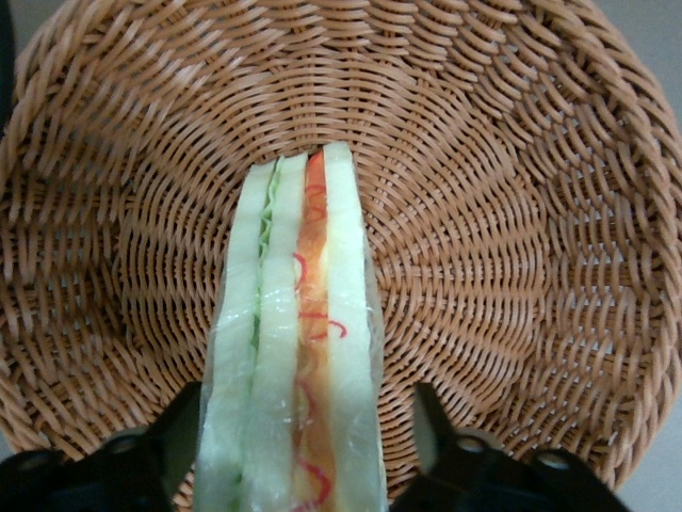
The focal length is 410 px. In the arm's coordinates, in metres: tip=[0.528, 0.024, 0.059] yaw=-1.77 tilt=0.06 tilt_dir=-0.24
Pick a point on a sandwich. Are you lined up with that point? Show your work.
Sandwich: at (292, 351)
Where the gripper would land: (313, 393)
Offset right in the picture ≈ -0.003 m
Offset up in the picture ≈ 0.029 m
Picture right, in the arm's axes = (cos(yaw), sin(yaw)) = (cos(-1.77), sin(-1.77)) = (-0.198, -0.980)
Picture up, in the arm's axes = (-sin(yaw), cos(yaw)) = (0.980, -0.198)
Move = offset right · picture right + offset up · picture up = -0.003 · (-0.198, -0.980) + 0.029 · (0.980, -0.198) = (0.029, -0.003) m
New position = tip + move = (0.528, 0.024) + (0.029, -0.003) = (0.557, 0.021) m
Length of the move = √(0.029² + (-0.003)²) = 0.029 m
Lined up (within 0.02 m)? 0.029 ≥ 0.02, so no
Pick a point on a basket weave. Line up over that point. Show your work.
Basket weave: at (512, 244)
Where the gripper would land: (313, 393)
Offset right in the picture ≈ 0.094 m
Offset up in the picture ≈ 0.055 m
Picture right, in the arm's axes = (cos(yaw), sin(yaw)) = (cos(-1.77), sin(-1.77)) = (-0.198, -0.980)
Picture up, in the arm's axes = (-sin(yaw), cos(yaw)) = (0.980, -0.198)
Move = offset right · picture right + offset up · picture up = 0.094 · (-0.198, -0.980) + 0.055 · (0.980, -0.198) = (0.035, -0.103) m
New position = tip + move = (0.528, 0.024) + (0.035, -0.103) = (0.563, -0.079) m
Length of the move = √(0.035² + (-0.103)²) = 0.109 m
Already lined up (within 0.02 m)? 0.109 ≥ 0.02, so no
